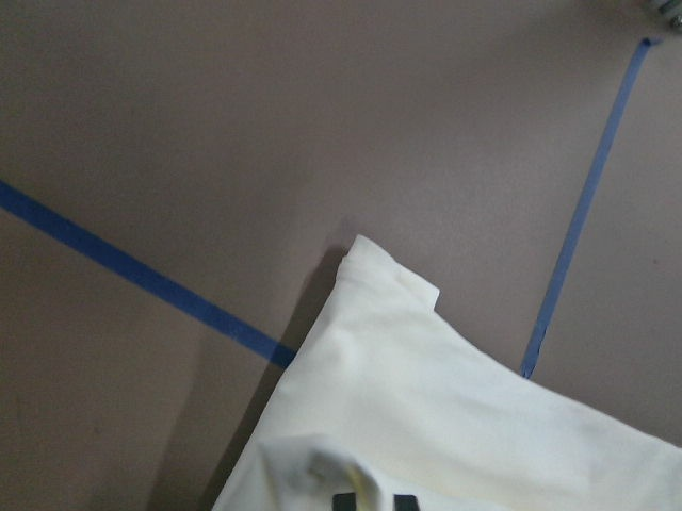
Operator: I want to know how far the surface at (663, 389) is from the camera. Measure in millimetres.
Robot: 351 mm
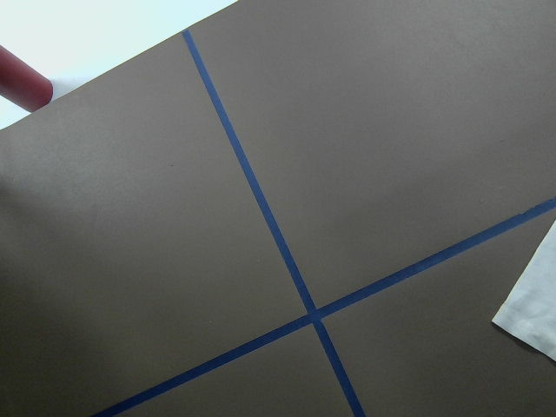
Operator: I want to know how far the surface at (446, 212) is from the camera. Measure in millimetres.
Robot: 419 mm
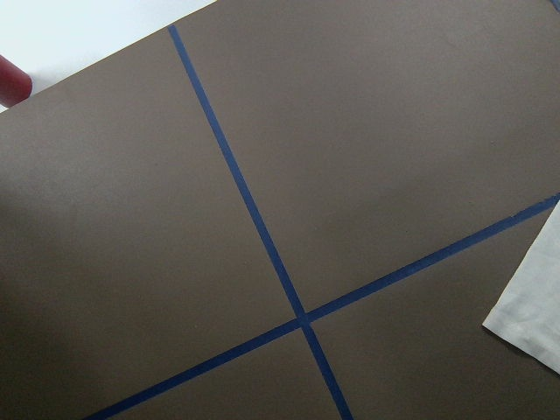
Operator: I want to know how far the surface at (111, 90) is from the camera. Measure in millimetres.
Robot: 509 mm
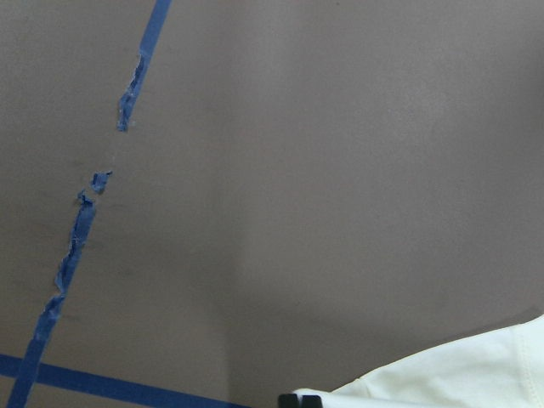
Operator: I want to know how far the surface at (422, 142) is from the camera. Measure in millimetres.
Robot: 273 mm
